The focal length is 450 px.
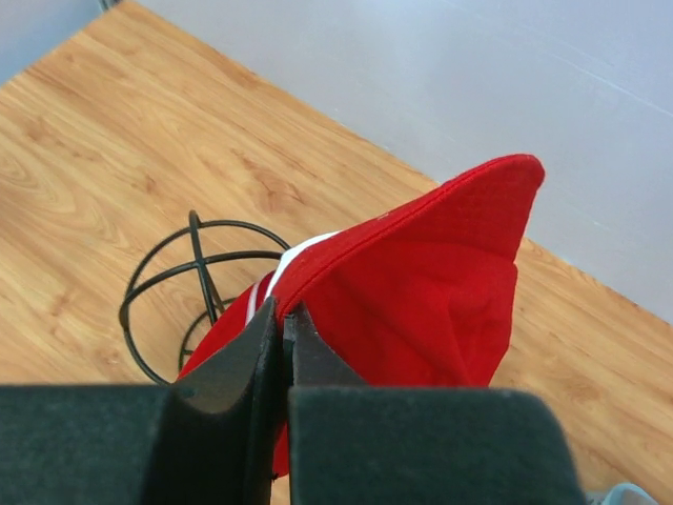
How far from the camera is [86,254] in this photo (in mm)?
526

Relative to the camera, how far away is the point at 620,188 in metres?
0.48

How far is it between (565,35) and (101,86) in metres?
0.59

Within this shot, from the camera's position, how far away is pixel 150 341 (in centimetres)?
49.4

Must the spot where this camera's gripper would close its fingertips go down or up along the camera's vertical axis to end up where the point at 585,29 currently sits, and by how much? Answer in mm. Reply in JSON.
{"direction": "up", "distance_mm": 202}

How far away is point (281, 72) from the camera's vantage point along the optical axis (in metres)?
0.64

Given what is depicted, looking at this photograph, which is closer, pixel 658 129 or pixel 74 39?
pixel 658 129

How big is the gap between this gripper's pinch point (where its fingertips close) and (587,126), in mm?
416

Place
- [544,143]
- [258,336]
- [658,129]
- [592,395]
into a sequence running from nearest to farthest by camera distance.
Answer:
[258,336] → [658,129] → [544,143] → [592,395]

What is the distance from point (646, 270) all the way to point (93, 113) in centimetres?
73.3

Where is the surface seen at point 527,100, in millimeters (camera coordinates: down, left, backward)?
(-151, -189, -462)

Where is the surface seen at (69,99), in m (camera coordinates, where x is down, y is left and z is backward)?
(-0.220, 0.383, -0.618)

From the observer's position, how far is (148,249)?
53.8 cm

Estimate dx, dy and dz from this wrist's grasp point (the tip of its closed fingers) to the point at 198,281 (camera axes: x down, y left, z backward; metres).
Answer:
(0.016, 0.149, -0.381)

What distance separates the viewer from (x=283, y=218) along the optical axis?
0.58 metres

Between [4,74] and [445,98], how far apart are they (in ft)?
2.10

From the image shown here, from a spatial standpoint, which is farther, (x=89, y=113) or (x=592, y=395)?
(x=89, y=113)

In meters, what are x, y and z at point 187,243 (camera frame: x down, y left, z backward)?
(-0.011, 0.185, -0.548)

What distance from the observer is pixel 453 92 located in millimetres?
503

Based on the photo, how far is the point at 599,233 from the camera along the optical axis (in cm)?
53.3

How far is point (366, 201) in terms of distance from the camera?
0.60 metres

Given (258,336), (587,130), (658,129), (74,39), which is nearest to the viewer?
(258,336)

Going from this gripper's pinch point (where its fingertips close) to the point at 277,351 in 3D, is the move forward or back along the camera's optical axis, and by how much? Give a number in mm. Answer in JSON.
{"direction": "back", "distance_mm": 48}

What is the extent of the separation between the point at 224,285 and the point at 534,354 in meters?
0.37

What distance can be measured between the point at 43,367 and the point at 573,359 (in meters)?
0.60

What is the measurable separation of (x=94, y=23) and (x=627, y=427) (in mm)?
912

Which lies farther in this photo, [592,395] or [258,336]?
[592,395]
